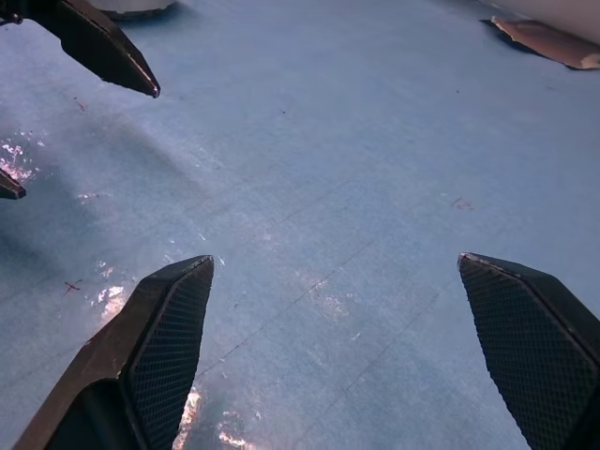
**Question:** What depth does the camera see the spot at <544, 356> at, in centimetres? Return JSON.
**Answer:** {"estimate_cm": 6.9}

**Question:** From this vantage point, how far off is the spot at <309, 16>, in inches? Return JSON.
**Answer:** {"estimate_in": 16.8}

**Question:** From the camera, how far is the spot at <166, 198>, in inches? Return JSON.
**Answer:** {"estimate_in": 8.2}

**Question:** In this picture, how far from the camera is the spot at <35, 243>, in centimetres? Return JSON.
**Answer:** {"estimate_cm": 17.8}

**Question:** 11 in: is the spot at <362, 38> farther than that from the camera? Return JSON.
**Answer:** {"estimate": true}

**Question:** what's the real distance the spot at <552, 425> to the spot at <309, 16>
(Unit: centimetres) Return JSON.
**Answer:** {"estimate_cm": 45.7}

